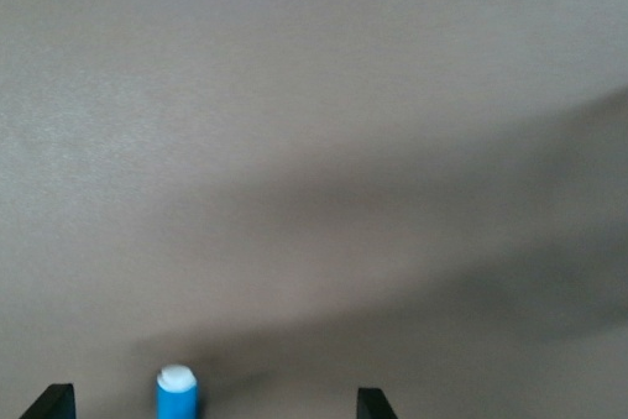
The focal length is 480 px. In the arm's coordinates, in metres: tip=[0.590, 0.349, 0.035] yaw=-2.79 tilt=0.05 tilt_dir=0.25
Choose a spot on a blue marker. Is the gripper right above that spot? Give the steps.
Blue marker: pixel (177, 383)
Going straight down, the gripper lands at: (230, 355)
Gap right in the image ≈ -0.021 m
Gap up in the image ≈ -0.008 m
Image right, in the arm's axes = (cos(yaw), sin(yaw)) = (cos(-2.79), sin(-2.79)) = (-0.939, -0.344)
Image up, in the arm's axes = (-sin(yaw), cos(yaw)) = (0.344, -0.939)
Move = gap right · image right + gap up · image up = -0.021 · (-0.939, -0.344) + (-0.008) · (0.344, -0.939) = (0.017, 0.015) m
New position = tip + move = (0.590, 0.349) + (0.017, 0.015) = (0.607, 0.364) m
Length of the move = √(0.017² + 0.015²) = 0.023 m
Lined up (within 0.02 m)? 0.023 ≥ 0.02, so no
